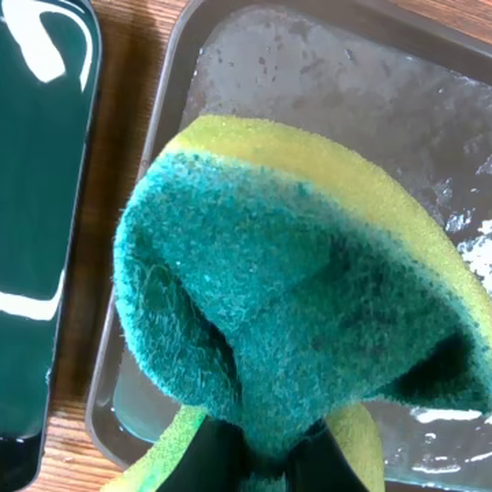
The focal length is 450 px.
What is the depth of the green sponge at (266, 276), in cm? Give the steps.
Real size ≈ 6.5 cm
Edges: (136, 189), (464, 409)
Size in pixels = sqrt((464 - 136)^2 + (409 - 189)^2) = 395 px
Depth = focal length * real size / size in pixels = 450 * 6.5 / 395 = 7.4 cm
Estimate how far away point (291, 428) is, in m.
0.07
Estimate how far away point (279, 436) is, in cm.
7.0
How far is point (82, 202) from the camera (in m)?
0.23
